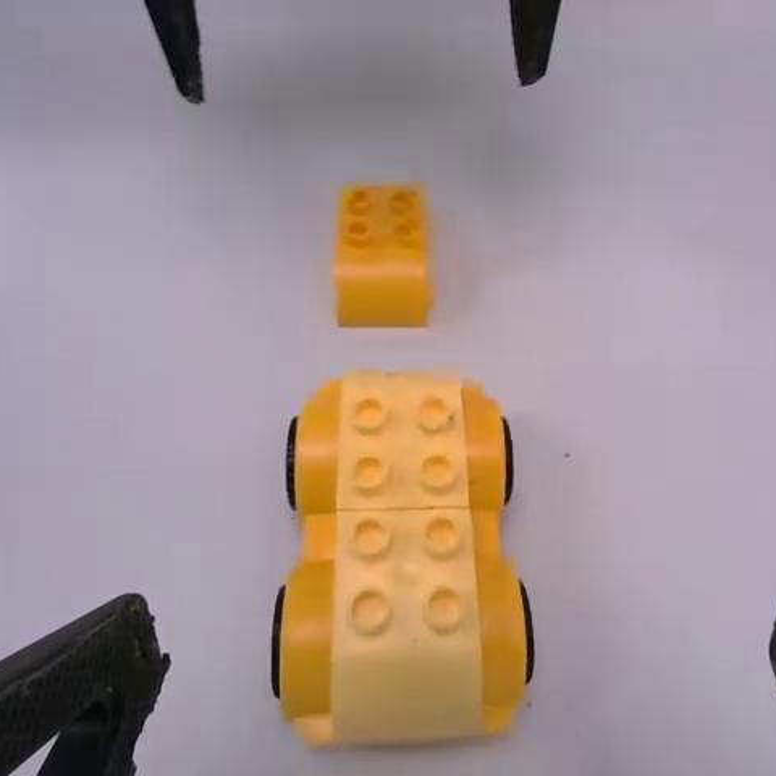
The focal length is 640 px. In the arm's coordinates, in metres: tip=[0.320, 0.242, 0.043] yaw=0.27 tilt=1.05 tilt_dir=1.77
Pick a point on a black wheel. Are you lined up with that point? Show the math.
Black wheel: at (529, 629)
Going straight down, the gripper lands at: (441, 680)
Error right in the picture ≈ 0.021 m
Error up in the picture ≈ 0.013 m
Picture right, in the arm's axes = (cos(yaw), sin(yaw)) = (cos(0.27), sin(0.27)) = (0.964, 0.267)
Picture up, in the arm's axes = (-sin(yaw), cos(yaw)) = (-0.267, 0.964)
Move = error right × picture right + error up × picture up = 0.021 × (0.964, 0.267) + 0.013 × (-0.267, 0.964) = (0.017, 0.018) m
Target = tip + move = (0.320, 0.242) + (0.017, 0.018) = (0.337, 0.260) m
Distance to move = √(0.017² + 0.018²) = 0.025 m
Lined up (within 0.02 m)? 0.025 ≥ 0.02, so no
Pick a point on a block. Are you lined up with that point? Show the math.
Block: at (382, 259)
Going straight down, the gripper lands at: (441, 680)
Error right in the picture ≈ -0.020 m
Error up in the picture ≈ 0.132 m
Picture right, in the arm's axes = (cos(yaw), sin(yaw)) = (cos(0.27), sin(0.27)) = (0.964, 0.267)
Picture up, in the arm's axes = (-sin(yaw), cos(yaw)) = (-0.267, 0.964)
Move = error right × picture right + error up × picture up = -0.020 × (0.964, 0.267) + 0.132 × (-0.267, 0.964) = (-0.055, 0.122) m
Target = tip + move = (0.320, 0.242) + (-0.055, 0.122) = (0.265, 0.364) m
Distance to move = √((-0.055)² + 0.122²) = 0.134 m
Lined up (within 0.02 m)? 0.134 ≥ 0.02, so no
